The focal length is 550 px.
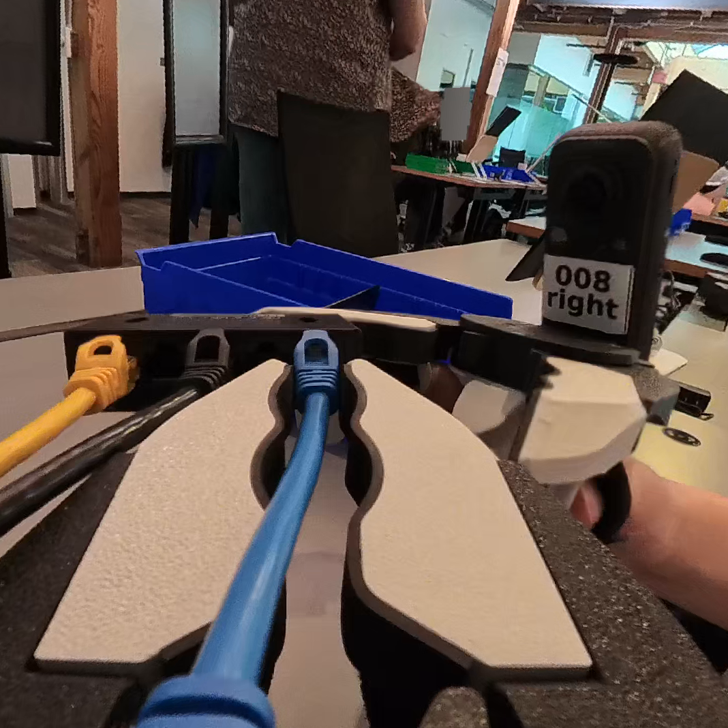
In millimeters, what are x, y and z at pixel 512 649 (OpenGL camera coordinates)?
(17, -34, -65)

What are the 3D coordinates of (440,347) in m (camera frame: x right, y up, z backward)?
(0.031, 0.005, -0.238)

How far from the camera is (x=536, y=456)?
0.12 m

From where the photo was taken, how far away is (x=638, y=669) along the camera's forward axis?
2.52 inches

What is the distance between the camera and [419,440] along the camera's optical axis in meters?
0.10

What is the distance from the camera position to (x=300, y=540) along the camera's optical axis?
0.32 meters

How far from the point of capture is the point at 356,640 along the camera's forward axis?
7.2cm

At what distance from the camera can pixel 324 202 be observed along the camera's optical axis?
138.8 cm

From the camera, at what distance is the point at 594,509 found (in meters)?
0.25

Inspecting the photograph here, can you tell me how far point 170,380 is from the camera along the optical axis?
0.502ft

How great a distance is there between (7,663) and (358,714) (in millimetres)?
208

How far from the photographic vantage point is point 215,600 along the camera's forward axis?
0.220ft

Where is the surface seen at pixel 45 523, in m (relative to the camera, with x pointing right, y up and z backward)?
(-0.047, -0.024, -0.076)

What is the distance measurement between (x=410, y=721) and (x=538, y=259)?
125.8 cm
